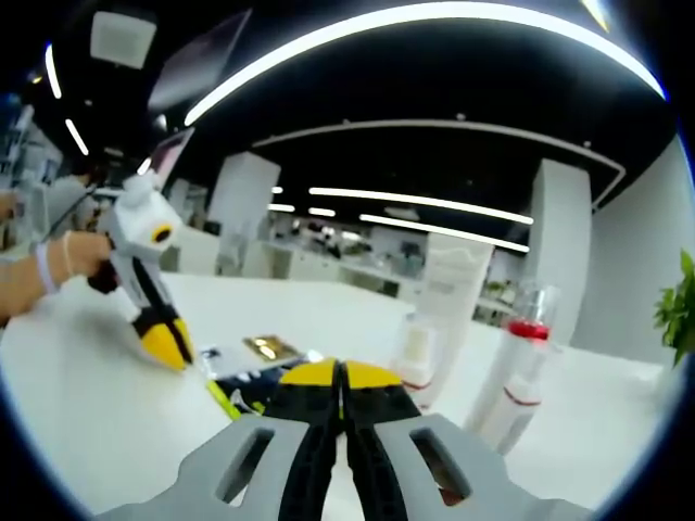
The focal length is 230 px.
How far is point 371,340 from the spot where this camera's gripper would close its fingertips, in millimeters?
311

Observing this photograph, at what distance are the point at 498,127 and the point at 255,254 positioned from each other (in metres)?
3.59

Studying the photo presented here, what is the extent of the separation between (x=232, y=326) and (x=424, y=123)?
9.426 ft

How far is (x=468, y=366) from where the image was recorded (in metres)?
0.35

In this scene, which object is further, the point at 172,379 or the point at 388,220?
the point at 388,220

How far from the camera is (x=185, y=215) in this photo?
4.01 m

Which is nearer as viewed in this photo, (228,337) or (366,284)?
(228,337)

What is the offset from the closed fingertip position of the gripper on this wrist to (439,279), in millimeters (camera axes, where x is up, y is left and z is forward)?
(39, -69, 55)

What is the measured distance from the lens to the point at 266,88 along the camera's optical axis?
2.36 metres

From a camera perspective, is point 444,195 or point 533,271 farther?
point 444,195

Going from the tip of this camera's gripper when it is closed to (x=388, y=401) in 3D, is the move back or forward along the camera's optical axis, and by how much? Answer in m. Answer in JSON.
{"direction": "back", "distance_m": 0.055}

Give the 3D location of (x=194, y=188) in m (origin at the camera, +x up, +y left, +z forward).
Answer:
(1.543, 3.189, 4.031)

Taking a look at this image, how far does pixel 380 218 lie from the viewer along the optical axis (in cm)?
447.6

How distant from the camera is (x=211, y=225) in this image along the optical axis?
12.661 ft

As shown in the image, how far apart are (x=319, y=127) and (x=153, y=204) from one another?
346.6 cm

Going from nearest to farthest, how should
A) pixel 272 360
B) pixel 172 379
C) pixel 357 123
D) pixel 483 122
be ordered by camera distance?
pixel 172 379 < pixel 272 360 < pixel 483 122 < pixel 357 123

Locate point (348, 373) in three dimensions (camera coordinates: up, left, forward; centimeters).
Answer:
(-5.1, -0.2, 9.4)

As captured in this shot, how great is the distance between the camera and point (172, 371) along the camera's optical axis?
0.530 ft

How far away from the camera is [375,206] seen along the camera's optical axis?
176.85 inches

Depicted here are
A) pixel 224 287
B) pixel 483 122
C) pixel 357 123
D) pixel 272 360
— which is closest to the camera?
pixel 272 360

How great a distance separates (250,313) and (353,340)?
199mm

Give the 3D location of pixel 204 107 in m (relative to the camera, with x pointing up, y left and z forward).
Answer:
(2.141, 1.953, 2.271)

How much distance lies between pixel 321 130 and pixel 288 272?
2.17 m

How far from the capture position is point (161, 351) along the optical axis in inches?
5.88

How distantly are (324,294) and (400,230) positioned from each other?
394.0 centimetres

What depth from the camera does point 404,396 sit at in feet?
0.25

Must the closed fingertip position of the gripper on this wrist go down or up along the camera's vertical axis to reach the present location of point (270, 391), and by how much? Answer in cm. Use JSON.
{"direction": "down", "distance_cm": 7.4}
